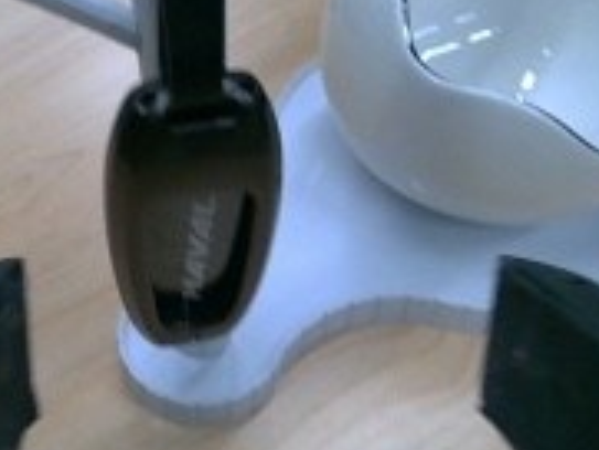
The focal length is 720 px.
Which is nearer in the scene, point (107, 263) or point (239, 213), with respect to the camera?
point (239, 213)

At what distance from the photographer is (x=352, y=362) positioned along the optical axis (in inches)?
10.21

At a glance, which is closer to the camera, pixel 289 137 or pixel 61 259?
pixel 61 259

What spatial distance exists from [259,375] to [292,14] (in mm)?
232

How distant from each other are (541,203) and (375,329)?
7.0 cm

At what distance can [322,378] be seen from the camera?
9.98 inches

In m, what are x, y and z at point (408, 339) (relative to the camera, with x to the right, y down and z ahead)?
(0.039, 0.042, 0.268)

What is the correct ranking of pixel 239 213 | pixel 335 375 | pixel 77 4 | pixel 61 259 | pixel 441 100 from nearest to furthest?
pixel 77 4, pixel 239 213, pixel 441 100, pixel 335 375, pixel 61 259

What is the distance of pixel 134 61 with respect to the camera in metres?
0.364

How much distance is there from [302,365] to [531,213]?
0.300ft

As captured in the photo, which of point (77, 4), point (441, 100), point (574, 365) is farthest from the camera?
point (441, 100)

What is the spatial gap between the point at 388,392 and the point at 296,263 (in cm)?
5.6

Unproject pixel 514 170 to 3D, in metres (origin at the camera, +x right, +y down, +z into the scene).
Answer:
(0.065, -0.016, 0.235)

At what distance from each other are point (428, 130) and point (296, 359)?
3.53 inches

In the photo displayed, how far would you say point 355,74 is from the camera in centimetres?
25.1

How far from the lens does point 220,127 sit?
0.153 metres

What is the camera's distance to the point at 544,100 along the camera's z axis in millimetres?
316

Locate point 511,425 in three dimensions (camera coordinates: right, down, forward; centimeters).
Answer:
(2.7, 2.6, 9.8)

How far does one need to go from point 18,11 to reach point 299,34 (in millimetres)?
157

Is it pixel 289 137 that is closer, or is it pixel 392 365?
pixel 392 365

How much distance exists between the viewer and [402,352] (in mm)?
264

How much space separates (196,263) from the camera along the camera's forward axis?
0.173 meters

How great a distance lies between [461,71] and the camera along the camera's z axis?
31.9cm
